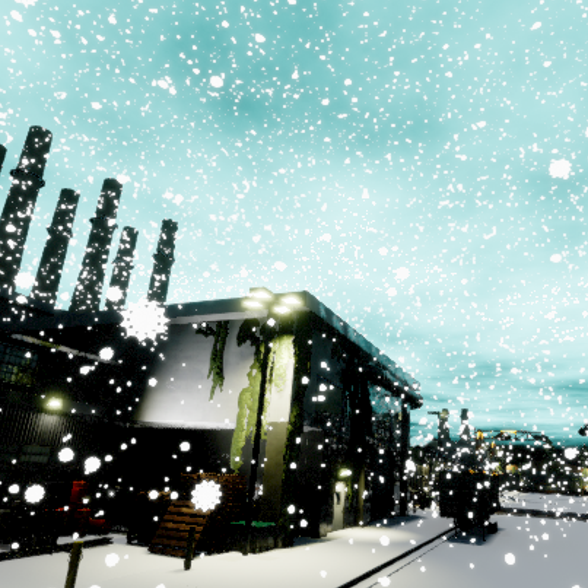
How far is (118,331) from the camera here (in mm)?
26237

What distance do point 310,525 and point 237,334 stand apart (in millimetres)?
9775

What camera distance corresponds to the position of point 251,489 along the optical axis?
56.3 ft

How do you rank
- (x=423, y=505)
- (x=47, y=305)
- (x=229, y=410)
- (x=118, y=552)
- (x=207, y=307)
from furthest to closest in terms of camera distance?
(x=47, y=305), (x=423, y=505), (x=207, y=307), (x=229, y=410), (x=118, y=552)

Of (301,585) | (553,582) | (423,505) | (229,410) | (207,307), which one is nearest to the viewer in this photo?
(301,585)

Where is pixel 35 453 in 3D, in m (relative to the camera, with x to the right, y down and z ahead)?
(-10.66, 6.81, 20.33)

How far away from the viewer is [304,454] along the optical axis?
2344 cm

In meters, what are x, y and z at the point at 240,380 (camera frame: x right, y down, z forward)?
(-2.43, 4.20, 22.08)

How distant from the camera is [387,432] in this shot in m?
33.7

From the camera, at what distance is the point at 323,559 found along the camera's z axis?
1616cm

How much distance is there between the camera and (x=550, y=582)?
1487cm

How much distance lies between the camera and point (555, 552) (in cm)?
2154

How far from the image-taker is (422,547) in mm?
20760

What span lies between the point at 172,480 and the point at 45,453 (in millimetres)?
7938

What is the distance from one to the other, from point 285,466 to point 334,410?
7.10 meters

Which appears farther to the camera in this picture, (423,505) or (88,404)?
(423,505)

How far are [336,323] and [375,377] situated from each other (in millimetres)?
5844

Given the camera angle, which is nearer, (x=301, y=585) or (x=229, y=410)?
(x=301, y=585)

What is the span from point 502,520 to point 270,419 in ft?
97.5

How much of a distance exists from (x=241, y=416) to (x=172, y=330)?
6612 mm

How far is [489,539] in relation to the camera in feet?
83.1

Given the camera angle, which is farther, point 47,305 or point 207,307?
point 47,305

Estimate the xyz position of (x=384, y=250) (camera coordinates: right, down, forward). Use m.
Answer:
(1.81, -0.79, 9.06)
